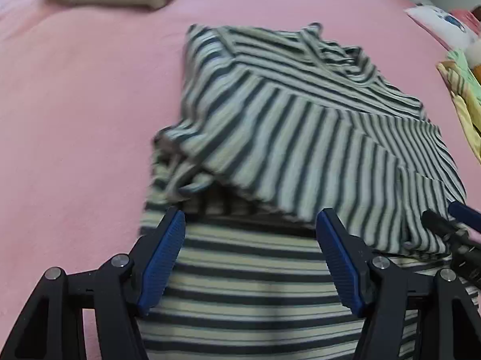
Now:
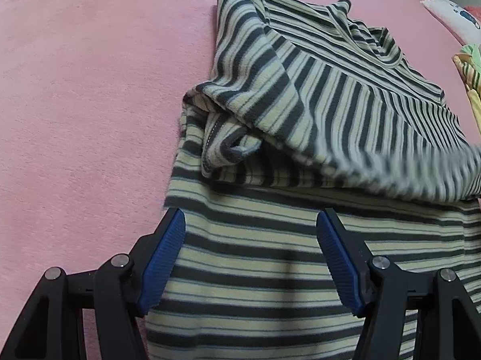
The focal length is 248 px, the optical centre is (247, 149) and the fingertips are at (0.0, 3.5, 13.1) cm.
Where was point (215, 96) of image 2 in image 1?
[172, 140]
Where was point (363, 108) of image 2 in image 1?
[328, 134]
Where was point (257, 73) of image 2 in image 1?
[210, 117]
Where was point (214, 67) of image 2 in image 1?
[180, 109]
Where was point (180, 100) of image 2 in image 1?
[152, 141]
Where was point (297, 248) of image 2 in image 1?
[258, 269]
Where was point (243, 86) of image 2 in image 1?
[198, 129]
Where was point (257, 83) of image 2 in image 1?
[209, 127]
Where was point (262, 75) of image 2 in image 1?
[215, 118]
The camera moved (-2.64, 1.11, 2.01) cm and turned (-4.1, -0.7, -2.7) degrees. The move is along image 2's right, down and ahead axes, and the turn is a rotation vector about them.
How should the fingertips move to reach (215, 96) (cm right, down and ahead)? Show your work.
Match in image 1: (172, 140)
Lens distortion: small
With the camera's turn undone = (172, 140) rotated by (4.1, 0.7, 2.7) degrees = (176, 119)
Disparity in x = 176 - 215 = -39 px
Pixels from centre = 176 - 247 = -71 px
Depth = (focal length · move right - pixels from centre · move ahead) / disparity = (248 · (-2.64) - (-71) · 2.01) / (-39) = (-654.72 - (-142.71)) / (-39) = -512.01 / (-39) = 13.1 cm
Right of the camera = (x - centre x) · depth / focal length = (215 - 247) · 13.1 / 248 = -1.7 cm
Down from the camera = (y - centre y) · depth / focal length = (96 - 149) · 13.1 / 248 = -2.8 cm
From the fingertips = (right, down, depth) - fingertips = (-1.7, -2.8, 13.1) - (0.0, 3.5, 13.1) = (-1.7, -6.3, 0.0) cm
Between the fingers? no
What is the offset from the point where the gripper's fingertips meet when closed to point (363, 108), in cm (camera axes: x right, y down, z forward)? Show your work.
Match in image 1: (328, 134)
Lens distortion: too large to triangulate
Depth by eye ≈ 22.1 cm
Right of the camera ≈ 11.4 cm
Down from the camera ≈ -4.0 cm
From the fingertips = (right, down, depth) - fingertips = (11.4, -4.0, 22.1) - (0.0, 3.5, 13.1) = (11.4, -7.5, 9.0) cm
Between the fingers? no
